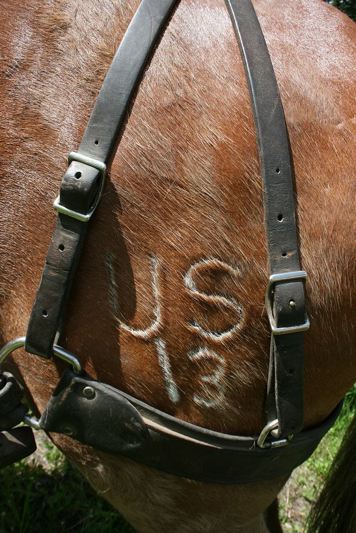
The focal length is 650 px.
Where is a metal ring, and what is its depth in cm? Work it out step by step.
Pixel: (269, 431)
Opposite edges: (259, 436), (292, 436)
Apparent size = 292 - 259 = 33 px
Physical size ≈ 3.1 cm
Depth = focal length * physical size / apparent size = 650 * 3.1 / 33 = 61.1 cm
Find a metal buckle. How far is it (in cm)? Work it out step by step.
Pixel: (100, 192)
Opposite edges: (75, 218), (92, 158)
Apparent size = sqrt((92 - 75)^2 + (218 - 158)^2) = 62 px
Physical size ≈ 5.3 cm
Depth = focal length * physical size / apparent size = 650 * 5.3 / 62 = 55.6 cm
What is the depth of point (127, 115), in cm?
55.8
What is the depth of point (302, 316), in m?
0.550
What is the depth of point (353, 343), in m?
0.588
